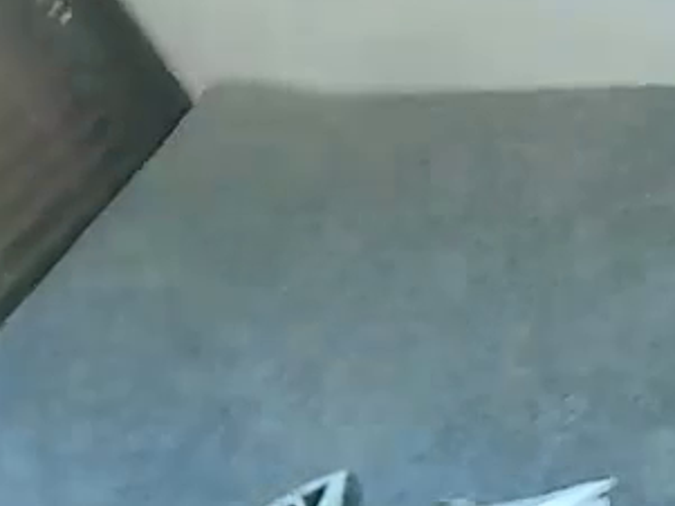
does pixel 232,50 sit further than 1 m away from the lens
(yes/no)
=> No.
Where along the depth axis is pixel 70,272, counting from the camera? Tell me briefly.
=> I'd say 0.670 m.
Checking: how far is pixel 5,48 from my camera right now? Tell me briefly.
=> That's 0.719 m.
If you measured from the camera, how much farther would pixel 250,319 be than pixel 505,457? Tell me briefly.
=> Just about 0.145 m.
How far away from the viewer does pixel 225,381 sit? Tell me briefly.
=> 0.517 m or so.
How far is pixel 5,48 to pixel 658,122? Tell me briefly.
=> Somewhere around 0.445 m.
